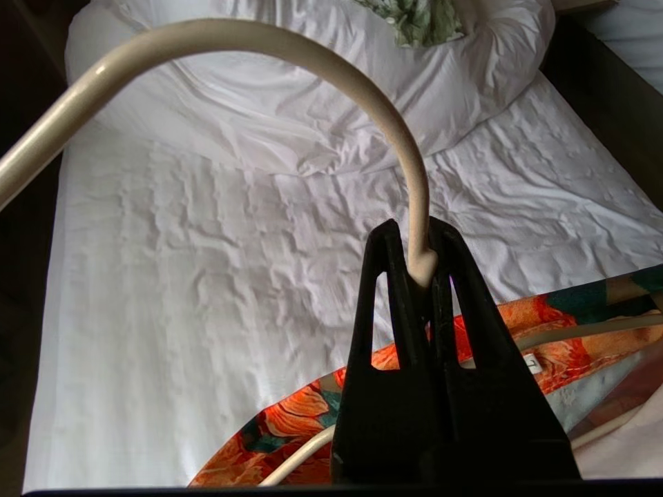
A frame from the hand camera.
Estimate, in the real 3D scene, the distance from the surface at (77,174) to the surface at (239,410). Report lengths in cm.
Somewhere around 70.1 centimetres.

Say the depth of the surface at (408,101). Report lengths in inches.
The camera is 35.2 inches from the surface at (408,101).

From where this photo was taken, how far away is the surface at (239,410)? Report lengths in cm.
I'd say 71.4 centimetres.

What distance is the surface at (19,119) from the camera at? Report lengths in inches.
It's about 69.8 inches away.

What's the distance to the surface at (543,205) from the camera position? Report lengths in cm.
I'd estimate 86.2 centimetres.

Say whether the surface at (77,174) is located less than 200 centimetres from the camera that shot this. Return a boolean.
true

